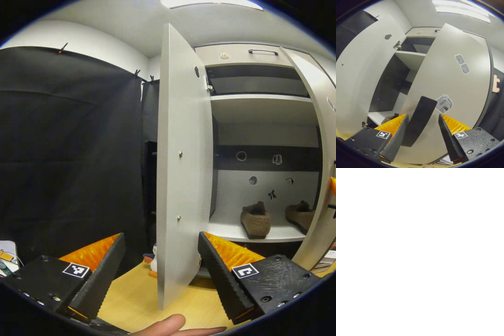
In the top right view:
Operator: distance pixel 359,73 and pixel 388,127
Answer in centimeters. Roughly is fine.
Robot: About 29 cm.
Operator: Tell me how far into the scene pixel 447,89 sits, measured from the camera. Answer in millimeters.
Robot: 187 mm or so.
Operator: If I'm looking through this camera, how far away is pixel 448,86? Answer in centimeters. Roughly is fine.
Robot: I'd estimate 19 cm.
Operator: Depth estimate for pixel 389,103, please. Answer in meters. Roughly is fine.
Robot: Approximately 0.53 m.
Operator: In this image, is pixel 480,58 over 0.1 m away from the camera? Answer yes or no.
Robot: Yes.
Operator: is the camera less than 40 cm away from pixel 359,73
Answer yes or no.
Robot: Yes.
